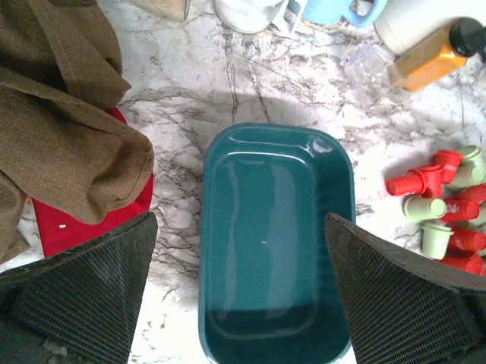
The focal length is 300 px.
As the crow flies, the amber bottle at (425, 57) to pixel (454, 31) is 4.0 centimeters.
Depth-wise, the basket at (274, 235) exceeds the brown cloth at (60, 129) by 11.9 centimeters.
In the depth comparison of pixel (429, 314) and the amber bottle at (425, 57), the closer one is pixel (429, 314).
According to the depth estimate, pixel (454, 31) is 34.6 centimeters from the camera.
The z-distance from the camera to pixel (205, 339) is 26.3 centimeters.
